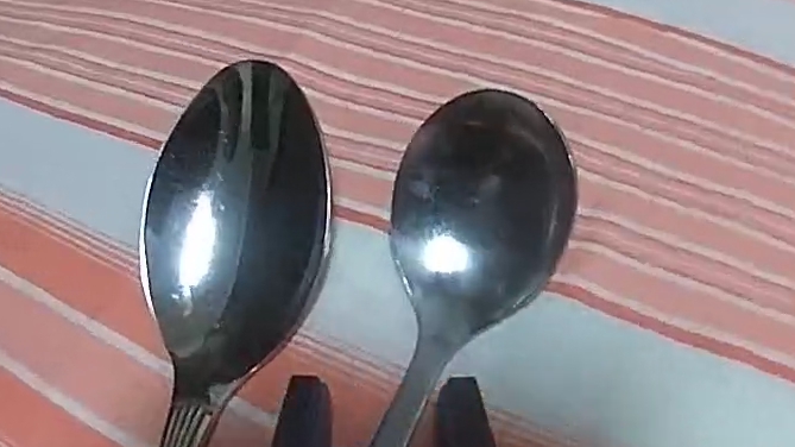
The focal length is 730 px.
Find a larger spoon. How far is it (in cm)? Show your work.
Location: (237, 215)
Edge pixels: (146, 296), (313, 296)
Size in pixels = 313 - 146 = 167 px
Actual size: about 3.3 cm
Distance from the camera = focal length * actual size / size in pixels = 730 * 3.3 / 167 = 14.4 cm
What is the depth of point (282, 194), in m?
0.135
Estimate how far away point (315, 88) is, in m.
0.175
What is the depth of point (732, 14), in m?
0.171
